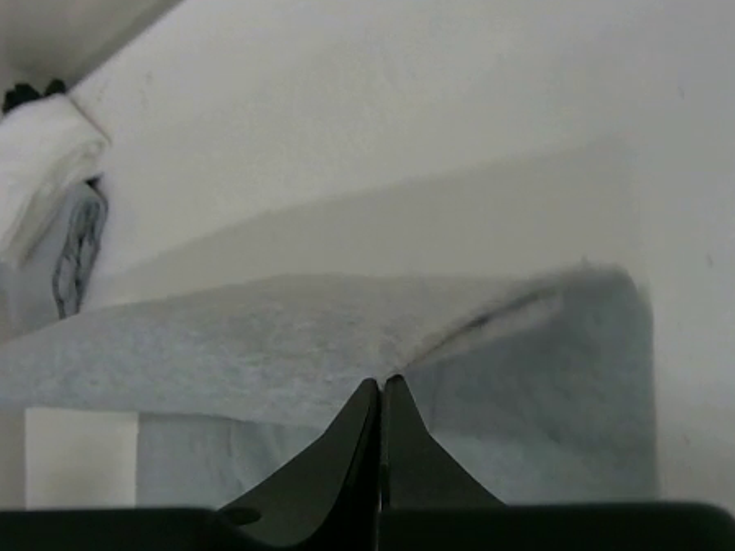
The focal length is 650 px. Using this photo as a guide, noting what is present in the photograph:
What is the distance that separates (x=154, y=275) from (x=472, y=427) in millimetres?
342

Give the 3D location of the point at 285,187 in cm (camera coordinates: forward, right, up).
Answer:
(43.5, -5.4, 5.8)

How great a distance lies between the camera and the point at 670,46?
0.861ft

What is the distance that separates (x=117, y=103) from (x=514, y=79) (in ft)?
1.440

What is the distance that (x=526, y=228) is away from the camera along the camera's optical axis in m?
0.304

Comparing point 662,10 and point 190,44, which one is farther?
point 190,44

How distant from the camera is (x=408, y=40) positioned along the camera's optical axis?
1.204 feet

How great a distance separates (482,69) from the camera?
0.329 m

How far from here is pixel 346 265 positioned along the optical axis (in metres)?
0.389

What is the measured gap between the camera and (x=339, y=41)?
1.337 ft

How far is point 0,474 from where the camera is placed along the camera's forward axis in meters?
0.779

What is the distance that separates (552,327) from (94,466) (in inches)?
19.59

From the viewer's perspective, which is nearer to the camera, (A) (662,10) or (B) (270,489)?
(B) (270,489)

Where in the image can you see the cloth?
(257,342)

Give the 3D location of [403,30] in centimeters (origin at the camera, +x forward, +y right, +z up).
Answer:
(37.1, 2.1, 13.9)

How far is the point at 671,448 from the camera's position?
0.815ft

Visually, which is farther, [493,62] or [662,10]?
[493,62]

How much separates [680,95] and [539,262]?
9.1cm
